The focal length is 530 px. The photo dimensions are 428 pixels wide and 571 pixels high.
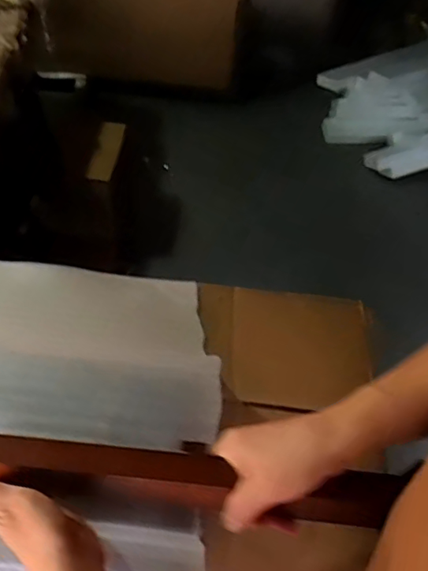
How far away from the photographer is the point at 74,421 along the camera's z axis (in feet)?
1.585

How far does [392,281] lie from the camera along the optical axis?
1.741 m

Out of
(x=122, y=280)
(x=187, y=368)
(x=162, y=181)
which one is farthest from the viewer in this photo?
(x=162, y=181)

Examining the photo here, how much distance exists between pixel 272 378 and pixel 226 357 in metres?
0.070

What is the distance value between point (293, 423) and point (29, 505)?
211 mm

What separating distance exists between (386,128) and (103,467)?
6.334 feet

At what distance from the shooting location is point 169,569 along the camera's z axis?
0.427m

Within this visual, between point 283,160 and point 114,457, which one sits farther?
point 283,160

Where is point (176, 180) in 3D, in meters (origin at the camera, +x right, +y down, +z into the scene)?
(-0.139, -0.371, 1.884)

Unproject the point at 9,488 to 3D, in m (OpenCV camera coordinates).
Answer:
(-0.153, 0.153, 0.374)

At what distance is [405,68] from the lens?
2.013m

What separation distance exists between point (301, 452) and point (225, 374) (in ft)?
1.182

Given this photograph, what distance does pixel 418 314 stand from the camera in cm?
169.8

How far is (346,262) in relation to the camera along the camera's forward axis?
1802 millimetres

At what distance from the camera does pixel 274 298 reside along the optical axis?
0.785m

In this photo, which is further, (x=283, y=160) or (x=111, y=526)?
(x=283, y=160)

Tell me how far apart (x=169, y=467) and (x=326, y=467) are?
0.120m

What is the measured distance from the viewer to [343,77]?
6.526ft

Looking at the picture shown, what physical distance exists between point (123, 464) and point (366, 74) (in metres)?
1.892

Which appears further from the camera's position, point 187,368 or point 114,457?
point 187,368

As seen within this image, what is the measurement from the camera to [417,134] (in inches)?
77.77

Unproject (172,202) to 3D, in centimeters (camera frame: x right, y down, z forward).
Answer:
(-15.3, -29.0, 186.0)

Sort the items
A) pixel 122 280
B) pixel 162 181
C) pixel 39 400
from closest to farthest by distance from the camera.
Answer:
pixel 39 400, pixel 122 280, pixel 162 181
